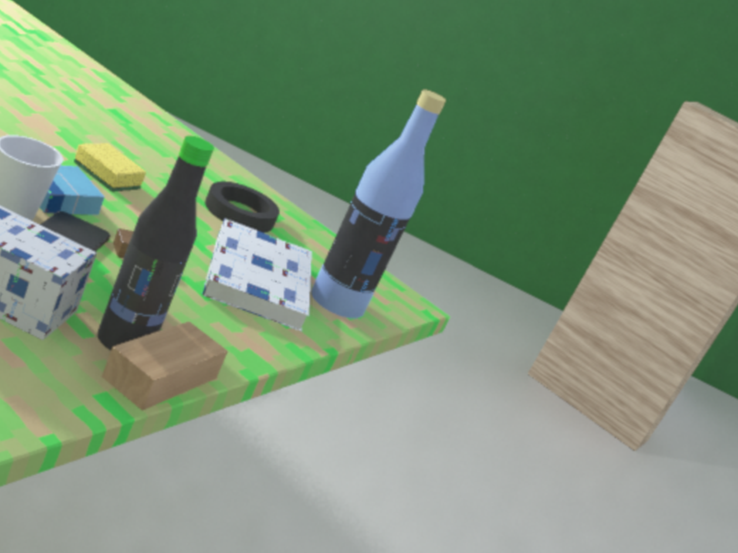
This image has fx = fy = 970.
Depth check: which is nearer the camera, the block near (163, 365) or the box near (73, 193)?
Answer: The block near (163, 365) and the box near (73, 193) differ in depth, and the closer of them is the block.
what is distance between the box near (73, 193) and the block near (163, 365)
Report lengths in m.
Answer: Taking depth into account, the box near (73, 193) and the block near (163, 365) are 0.35m apart.
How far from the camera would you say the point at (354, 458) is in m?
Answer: The camera depth at the point at (354, 458) is 2.60m.
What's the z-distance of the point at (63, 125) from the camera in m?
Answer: The point at (63, 125) appears at a camera distance of 1.41m.
